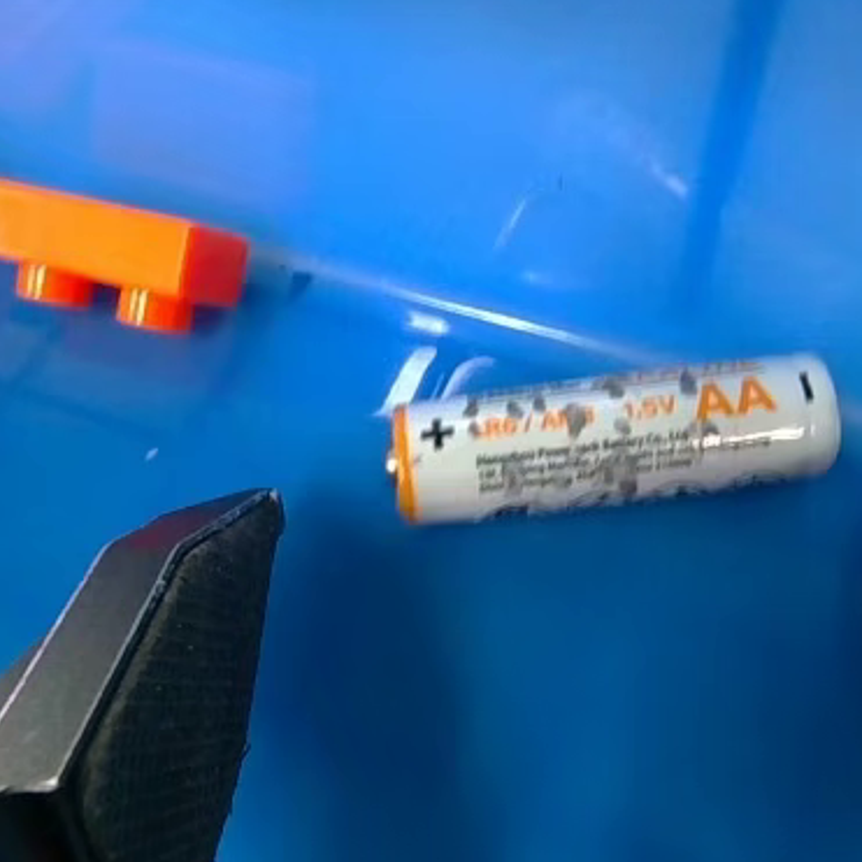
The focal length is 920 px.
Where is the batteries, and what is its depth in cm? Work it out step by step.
Location: (612, 440)
Opposite edges: (389, 466), (839, 412)
Size in pixels = √((839 - 389)² + (466 - 412)²) = 453 px
Actual size ≈ 4.8 cm
Depth = focal length · actual size / size in pixels = 920 · 4.8 / 453 = 9.7 cm
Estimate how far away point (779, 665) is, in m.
0.097
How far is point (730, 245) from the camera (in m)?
0.094
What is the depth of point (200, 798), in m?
0.075
